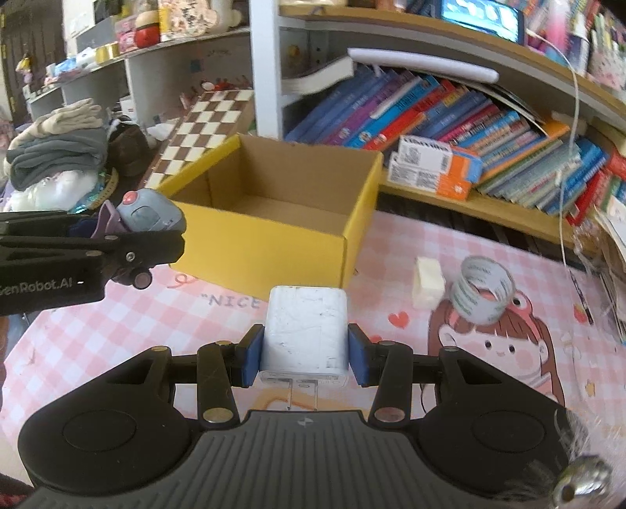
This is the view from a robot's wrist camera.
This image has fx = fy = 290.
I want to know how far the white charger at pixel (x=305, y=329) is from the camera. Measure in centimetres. Depth: 13.1 centimetres.
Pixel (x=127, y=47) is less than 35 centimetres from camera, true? No
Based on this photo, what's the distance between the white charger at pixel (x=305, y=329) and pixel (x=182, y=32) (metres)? 0.547 metres or so.
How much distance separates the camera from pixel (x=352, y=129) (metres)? Estimated at 0.497 metres.
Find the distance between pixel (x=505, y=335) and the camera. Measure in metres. That's 0.295 metres.
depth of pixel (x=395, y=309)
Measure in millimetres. Looks like 333 millimetres.
